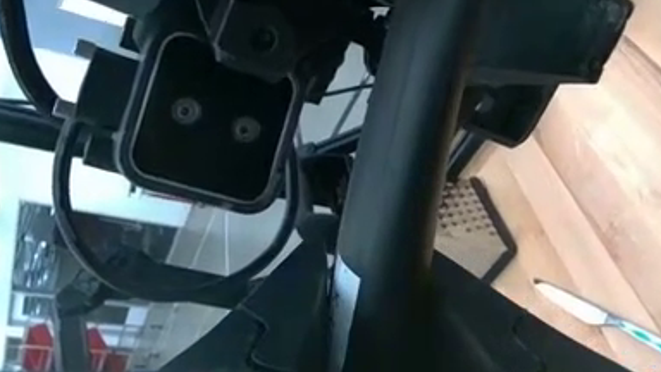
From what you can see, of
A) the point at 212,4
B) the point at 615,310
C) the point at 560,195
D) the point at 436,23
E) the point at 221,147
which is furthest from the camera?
the point at 560,195

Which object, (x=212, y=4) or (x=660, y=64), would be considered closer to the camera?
(x=212, y=4)

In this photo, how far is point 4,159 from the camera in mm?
4715

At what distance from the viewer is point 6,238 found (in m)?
4.66

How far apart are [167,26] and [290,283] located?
0.328ft

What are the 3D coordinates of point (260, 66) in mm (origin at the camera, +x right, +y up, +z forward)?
(-19, 33, 150)

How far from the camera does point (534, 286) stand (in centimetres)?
57.7

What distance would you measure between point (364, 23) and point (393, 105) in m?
0.09

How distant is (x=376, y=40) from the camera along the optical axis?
0.510 feet

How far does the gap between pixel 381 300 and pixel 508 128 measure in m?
0.12

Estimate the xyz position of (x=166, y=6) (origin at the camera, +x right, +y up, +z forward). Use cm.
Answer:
(-4.6, 5.0, 15.2)

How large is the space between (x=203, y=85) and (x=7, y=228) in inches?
208.15

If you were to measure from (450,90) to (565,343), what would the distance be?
0.03m

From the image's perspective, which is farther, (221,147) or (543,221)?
(543,221)

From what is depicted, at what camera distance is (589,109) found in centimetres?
55.2

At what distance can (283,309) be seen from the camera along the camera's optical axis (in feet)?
0.24

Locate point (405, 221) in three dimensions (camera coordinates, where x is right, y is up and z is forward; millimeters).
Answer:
(10, -5, 76)

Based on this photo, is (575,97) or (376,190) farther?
(575,97)

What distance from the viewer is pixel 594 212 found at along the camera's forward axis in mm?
524

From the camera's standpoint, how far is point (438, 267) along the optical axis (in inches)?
3.58

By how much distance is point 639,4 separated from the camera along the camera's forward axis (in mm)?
519

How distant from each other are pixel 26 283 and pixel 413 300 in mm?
5366

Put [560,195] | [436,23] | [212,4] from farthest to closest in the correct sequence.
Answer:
[560,195], [212,4], [436,23]
